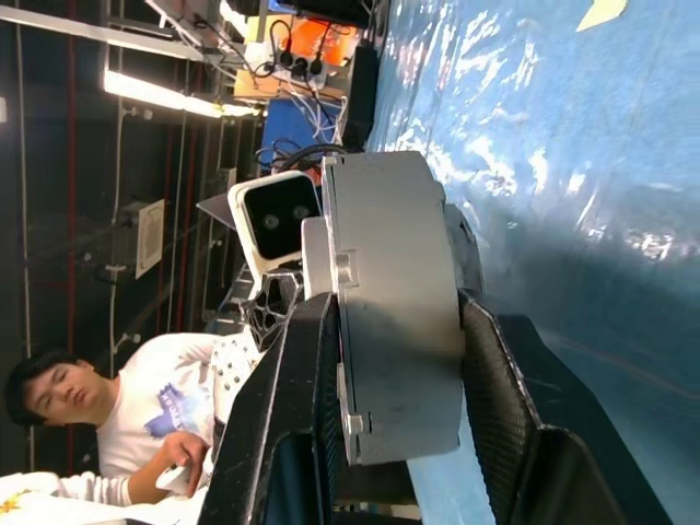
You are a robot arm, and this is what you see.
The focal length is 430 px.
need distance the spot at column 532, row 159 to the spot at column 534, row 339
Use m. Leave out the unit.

0.139

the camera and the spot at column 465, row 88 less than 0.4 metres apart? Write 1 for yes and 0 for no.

1

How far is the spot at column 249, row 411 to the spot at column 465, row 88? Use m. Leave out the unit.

0.281

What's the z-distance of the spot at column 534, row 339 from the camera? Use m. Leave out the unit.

0.071

